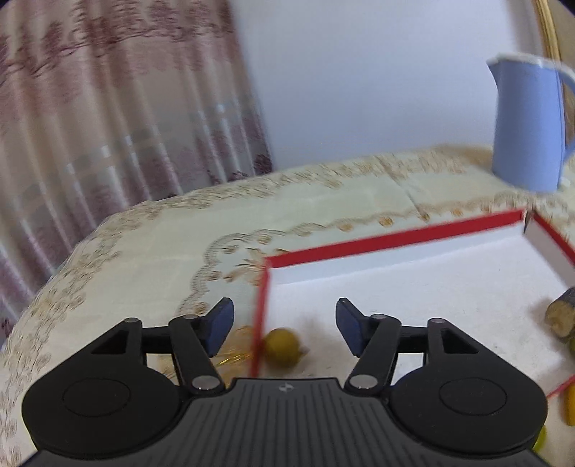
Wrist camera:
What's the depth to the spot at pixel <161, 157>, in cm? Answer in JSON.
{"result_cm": 82.6}
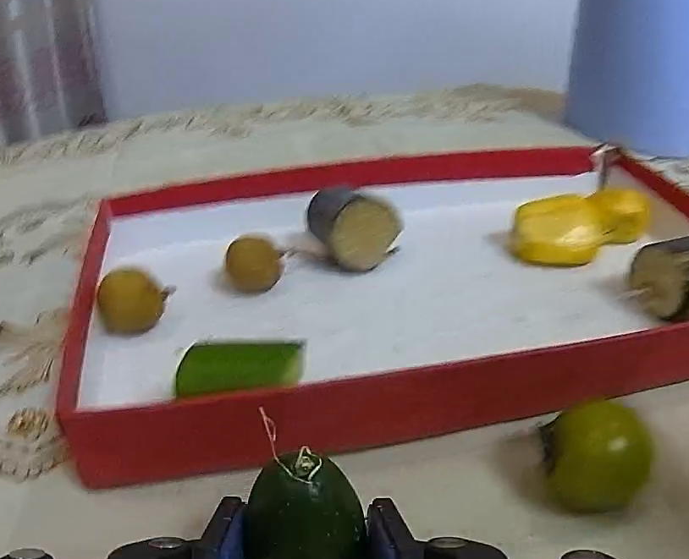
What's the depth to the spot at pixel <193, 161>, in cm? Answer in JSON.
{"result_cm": 48.9}
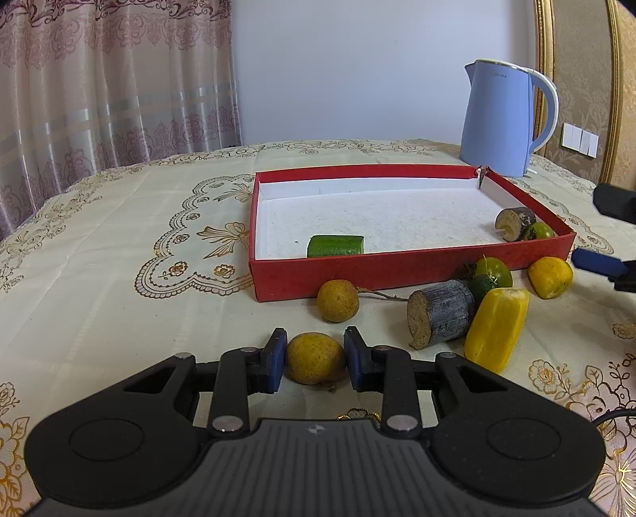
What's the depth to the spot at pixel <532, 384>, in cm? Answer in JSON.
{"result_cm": 13.2}
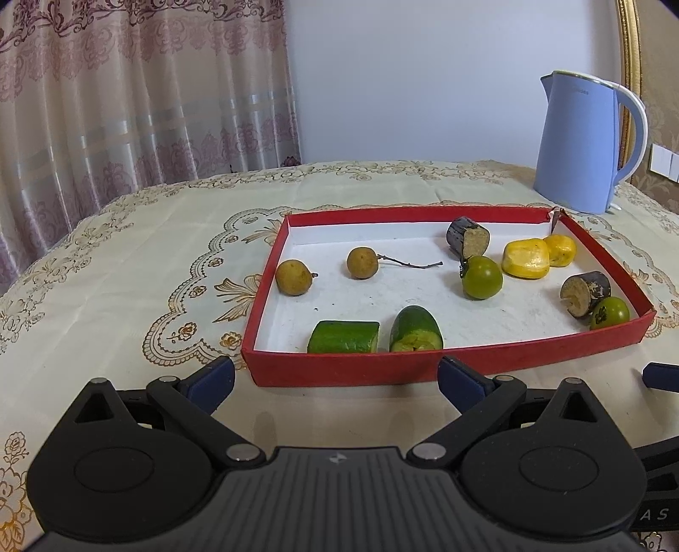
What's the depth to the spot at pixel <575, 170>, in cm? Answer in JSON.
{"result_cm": 38.3}
